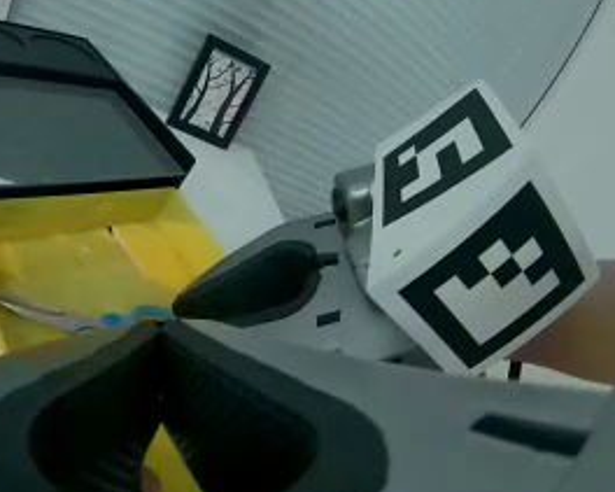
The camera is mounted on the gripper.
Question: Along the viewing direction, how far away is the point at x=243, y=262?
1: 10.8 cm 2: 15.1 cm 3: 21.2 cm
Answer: 3: 21.2 cm

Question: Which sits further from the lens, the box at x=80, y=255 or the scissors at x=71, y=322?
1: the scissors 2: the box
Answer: 2: the box

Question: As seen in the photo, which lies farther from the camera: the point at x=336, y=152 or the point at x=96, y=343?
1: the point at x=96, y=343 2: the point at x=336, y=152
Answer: 2: the point at x=336, y=152

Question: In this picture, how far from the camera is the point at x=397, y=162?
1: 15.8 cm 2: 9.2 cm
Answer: 1: 15.8 cm

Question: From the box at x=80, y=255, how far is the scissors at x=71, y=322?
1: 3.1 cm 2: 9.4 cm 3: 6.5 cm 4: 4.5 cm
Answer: 3: 6.5 cm

